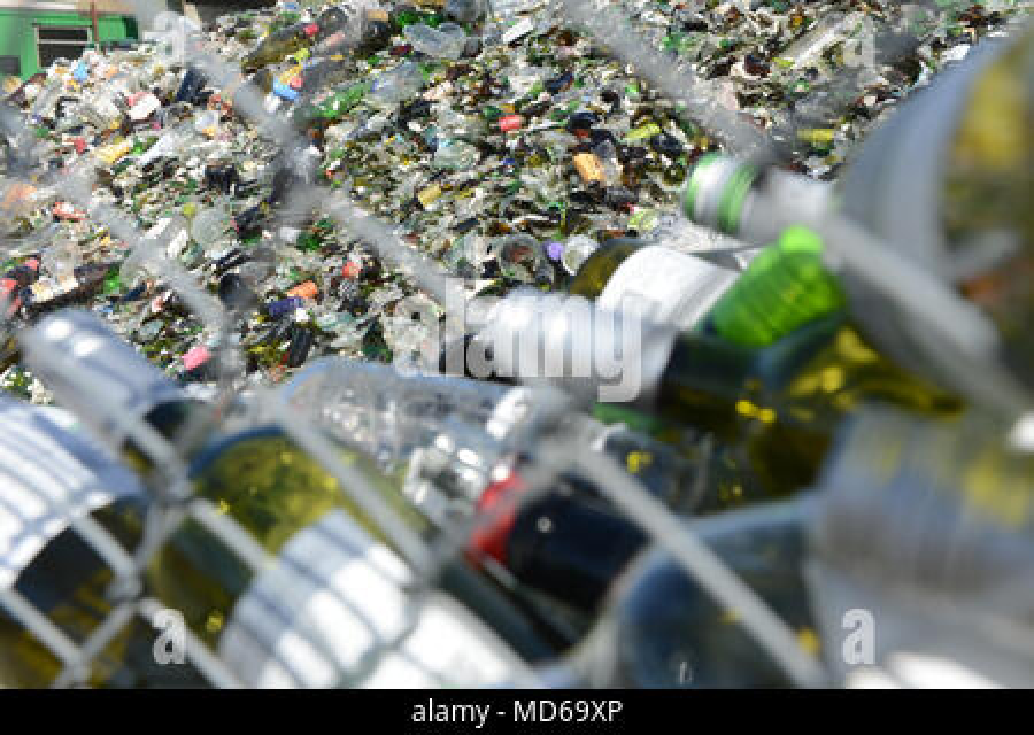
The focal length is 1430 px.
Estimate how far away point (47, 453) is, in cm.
62.3
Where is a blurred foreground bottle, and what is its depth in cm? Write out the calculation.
Location: (295, 534)
Edge pixels: (24, 345), (506, 681)
Apparent size = √((506 − 24)² + (681 − 345)²) = 588 px
Actual size ≈ 21.8 cm
Distance = focal length × actual size / apparent size = 1430 × 21.8 / 588 = 53.0 cm
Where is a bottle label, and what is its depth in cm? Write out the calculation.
Location: (355, 621)
Edge pixels: (237, 600), (515, 658)
Apparent size = √((515 − 237)² + (658 − 600)²) = 284 px
Actual size ≈ 10.1 cm
Distance = focal length × actual size / apparent size = 1430 × 10.1 / 284 = 50.9 cm
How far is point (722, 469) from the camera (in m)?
0.613
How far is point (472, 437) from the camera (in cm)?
68.0
